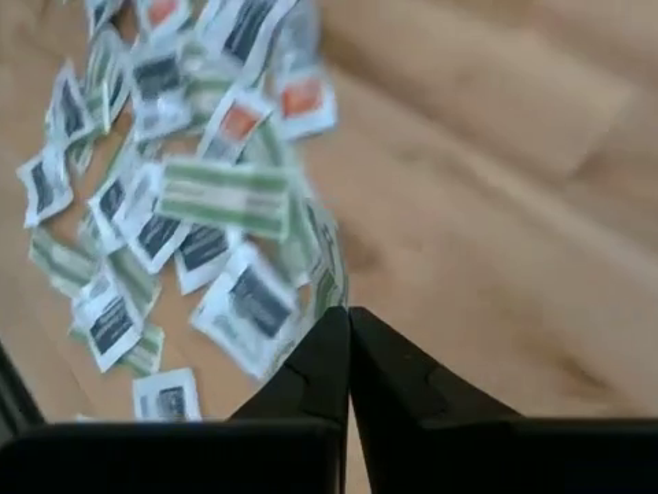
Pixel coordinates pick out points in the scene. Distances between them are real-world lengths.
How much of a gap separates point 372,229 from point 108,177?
0.189m

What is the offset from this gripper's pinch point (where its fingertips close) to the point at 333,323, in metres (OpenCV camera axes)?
(-0.004, -0.002, -0.017)

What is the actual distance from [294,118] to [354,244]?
0.071 meters

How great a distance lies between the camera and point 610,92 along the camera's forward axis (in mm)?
159

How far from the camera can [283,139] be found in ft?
0.731

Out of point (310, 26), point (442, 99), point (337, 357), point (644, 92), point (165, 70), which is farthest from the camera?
point (165, 70)

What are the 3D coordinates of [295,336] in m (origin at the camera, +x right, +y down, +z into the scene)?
(-0.016, 0.044, 0.214)

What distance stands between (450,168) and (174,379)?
0.623 ft

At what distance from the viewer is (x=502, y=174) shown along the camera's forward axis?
17.5 cm

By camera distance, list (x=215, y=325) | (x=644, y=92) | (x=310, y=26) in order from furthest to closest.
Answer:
(x=215, y=325) > (x=310, y=26) > (x=644, y=92)

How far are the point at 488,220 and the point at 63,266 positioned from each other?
287mm

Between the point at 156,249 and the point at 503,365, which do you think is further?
the point at 156,249

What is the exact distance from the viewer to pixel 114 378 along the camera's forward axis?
0.922ft

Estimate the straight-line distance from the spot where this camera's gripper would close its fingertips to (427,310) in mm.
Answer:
86

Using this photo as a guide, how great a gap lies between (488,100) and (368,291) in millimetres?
93

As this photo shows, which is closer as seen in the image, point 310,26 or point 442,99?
point 442,99

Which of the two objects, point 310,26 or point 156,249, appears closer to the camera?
point 310,26

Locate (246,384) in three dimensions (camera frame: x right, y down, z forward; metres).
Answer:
(-0.044, 0.072, 0.230)

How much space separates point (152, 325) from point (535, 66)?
239 millimetres

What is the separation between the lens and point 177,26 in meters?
0.257

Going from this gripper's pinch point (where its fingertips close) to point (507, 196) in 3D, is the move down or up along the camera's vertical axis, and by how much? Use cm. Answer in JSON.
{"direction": "up", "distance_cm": 3.7}

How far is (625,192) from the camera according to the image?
15.6 centimetres

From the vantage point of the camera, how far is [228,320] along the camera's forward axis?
23.3 centimetres

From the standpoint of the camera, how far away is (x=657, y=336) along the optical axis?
0.495 ft

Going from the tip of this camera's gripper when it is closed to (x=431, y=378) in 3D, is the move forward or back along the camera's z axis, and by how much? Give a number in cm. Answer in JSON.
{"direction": "back", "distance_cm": 4.1}

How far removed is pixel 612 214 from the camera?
0.519 ft

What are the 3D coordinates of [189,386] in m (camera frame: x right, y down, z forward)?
(-0.079, 0.079, 0.247)
